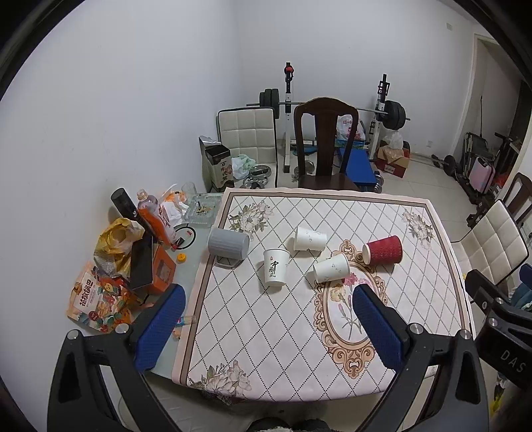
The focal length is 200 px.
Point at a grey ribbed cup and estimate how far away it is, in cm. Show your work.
Position in the image: (228, 243)
Opposite edges: (225, 258), (231, 230)
Size in pixels = sqrt((231 - 225)^2 + (258 - 230)^2) = 29 px
True size: about 8.1 cm
Distance = focal length * true size / size in pixels = 200 * 8.1 / 29 = 55.9 cm
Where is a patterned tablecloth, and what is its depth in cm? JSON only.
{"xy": [266, 326], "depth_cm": 47.2}
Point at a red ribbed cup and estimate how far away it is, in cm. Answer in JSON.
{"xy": [382, 250], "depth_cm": 51.0}
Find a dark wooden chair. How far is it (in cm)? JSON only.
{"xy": [326, 143], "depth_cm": 120.9}
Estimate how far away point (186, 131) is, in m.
0.916
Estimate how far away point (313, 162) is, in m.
2.122
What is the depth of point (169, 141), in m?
0.779
